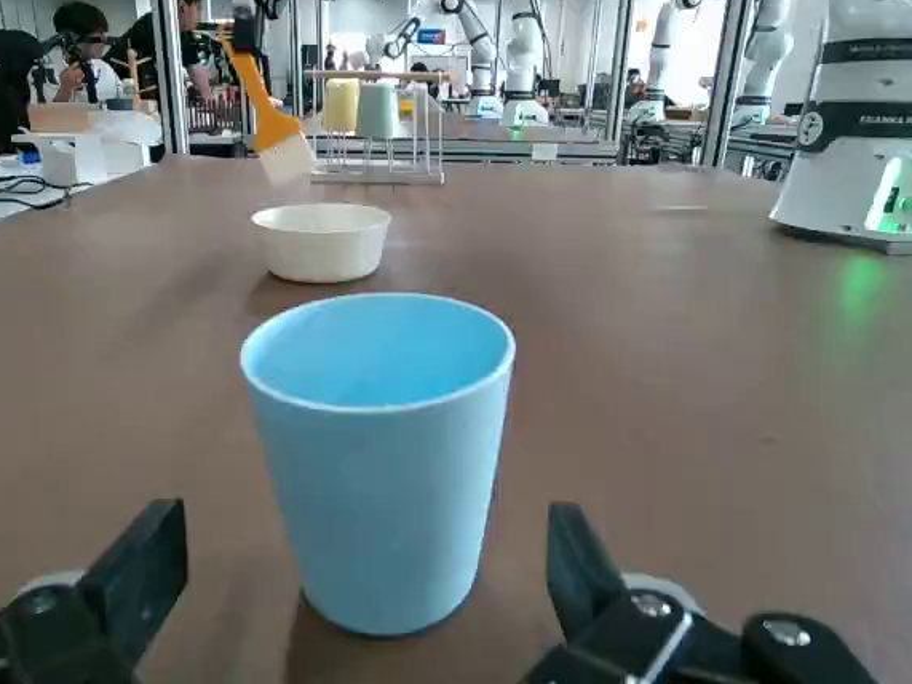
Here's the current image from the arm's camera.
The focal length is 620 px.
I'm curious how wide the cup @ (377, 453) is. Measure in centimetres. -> 6.7
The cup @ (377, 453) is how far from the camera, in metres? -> 0.155
